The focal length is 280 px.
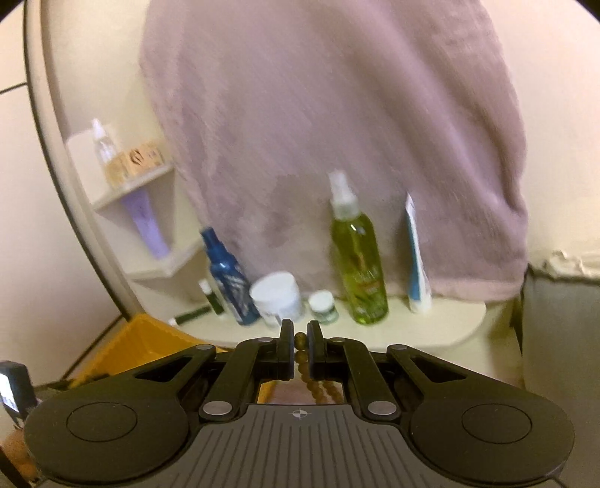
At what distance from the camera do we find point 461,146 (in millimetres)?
242

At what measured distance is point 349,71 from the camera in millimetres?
246

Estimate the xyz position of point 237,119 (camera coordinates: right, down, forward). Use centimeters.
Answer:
(-7.4, -16.9, 31.3)

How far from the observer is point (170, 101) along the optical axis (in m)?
0.324

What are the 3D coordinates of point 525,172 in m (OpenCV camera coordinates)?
(0.270, -0.100, 0.240)

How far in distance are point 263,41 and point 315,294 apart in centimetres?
33.8

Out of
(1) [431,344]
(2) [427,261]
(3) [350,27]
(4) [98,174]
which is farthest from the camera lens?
(4) [98,174]

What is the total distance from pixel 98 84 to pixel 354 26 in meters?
0.483

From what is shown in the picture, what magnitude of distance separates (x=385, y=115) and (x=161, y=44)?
1.077 feet

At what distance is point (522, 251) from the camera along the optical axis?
265 mm

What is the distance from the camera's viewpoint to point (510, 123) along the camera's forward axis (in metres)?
0.204

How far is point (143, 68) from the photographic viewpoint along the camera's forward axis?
0.305 metres

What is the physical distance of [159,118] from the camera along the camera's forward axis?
1.125ft

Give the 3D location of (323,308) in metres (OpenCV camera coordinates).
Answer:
(0.034, 0.069, 0.370)

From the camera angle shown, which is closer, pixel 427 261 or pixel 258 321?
pixel 427 261

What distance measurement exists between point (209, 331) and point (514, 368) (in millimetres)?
499

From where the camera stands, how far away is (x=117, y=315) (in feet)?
1.980

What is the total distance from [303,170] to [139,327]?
0.404 meters

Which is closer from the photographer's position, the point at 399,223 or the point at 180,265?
the point at 399,223

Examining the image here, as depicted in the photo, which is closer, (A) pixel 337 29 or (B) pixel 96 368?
(A) pixel 337 29

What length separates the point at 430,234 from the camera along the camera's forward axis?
12.19 inches

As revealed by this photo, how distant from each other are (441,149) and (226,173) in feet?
0.879

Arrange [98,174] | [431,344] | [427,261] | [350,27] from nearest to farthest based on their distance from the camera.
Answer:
[350,27] < [431,344] < [427,261] < [98,174]
